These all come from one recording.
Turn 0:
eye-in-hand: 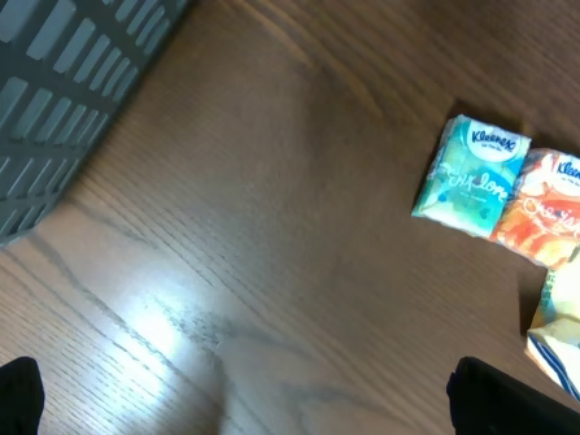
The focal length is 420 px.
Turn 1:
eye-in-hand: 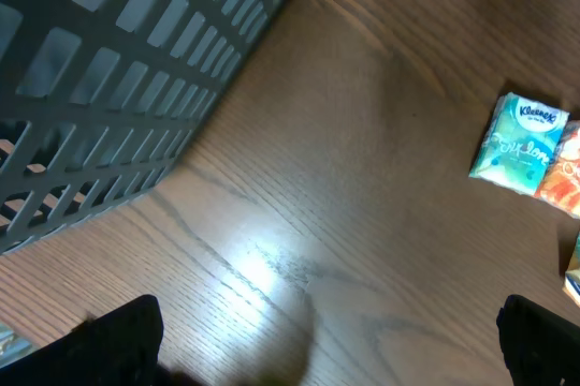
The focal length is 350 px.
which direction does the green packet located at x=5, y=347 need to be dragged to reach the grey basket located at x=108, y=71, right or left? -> right
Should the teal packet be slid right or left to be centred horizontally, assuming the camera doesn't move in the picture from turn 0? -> left
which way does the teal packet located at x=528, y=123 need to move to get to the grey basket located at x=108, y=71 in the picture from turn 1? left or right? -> left
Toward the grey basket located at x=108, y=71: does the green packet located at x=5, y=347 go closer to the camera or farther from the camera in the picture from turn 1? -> closer
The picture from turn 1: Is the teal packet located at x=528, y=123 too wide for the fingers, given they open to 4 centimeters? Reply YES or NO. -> YES
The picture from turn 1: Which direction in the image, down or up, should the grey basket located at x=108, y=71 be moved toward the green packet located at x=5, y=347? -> down
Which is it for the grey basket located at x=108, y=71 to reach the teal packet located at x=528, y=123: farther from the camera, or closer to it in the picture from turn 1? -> farther
